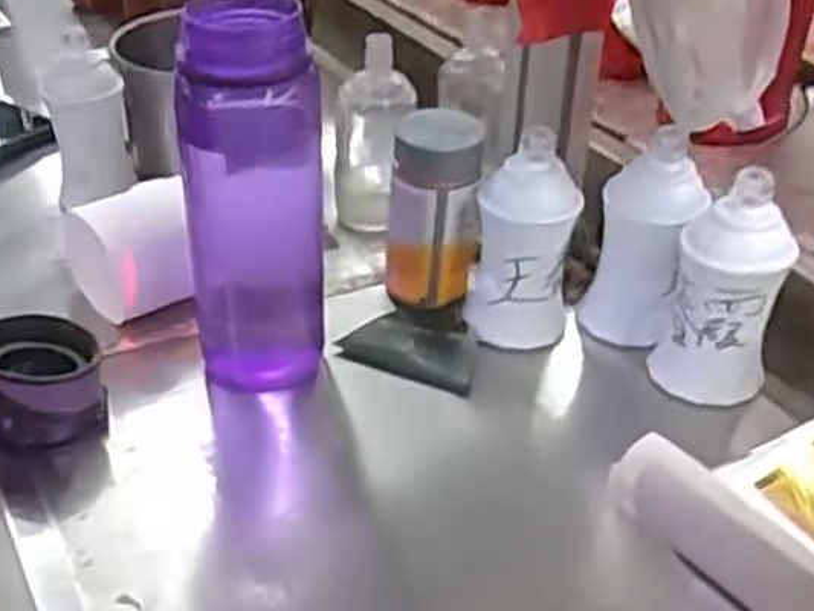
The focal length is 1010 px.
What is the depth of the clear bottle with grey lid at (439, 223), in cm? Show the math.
Edges: (442, 109), (425, 313)
True size ≈ 12.2 cm
Apparent size = sqrt((442 - 425)^2 + (313 - 109)^2) = 205 px
Distance from the camera = focal length * true size / apparent size = 1010 * 12.2 / 205 = 60.1 cm
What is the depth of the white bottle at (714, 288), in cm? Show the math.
Edges: (761, 167), (693, 406)
True size ≈ 13.0 cm
Apparent size = sqrt((761 - 693)^2 + (406 - 167)^2) = 248 px
Distance from the camera = focal length * true size / apparent size = 1010 * 13.0 / 248 = 52.9 cm
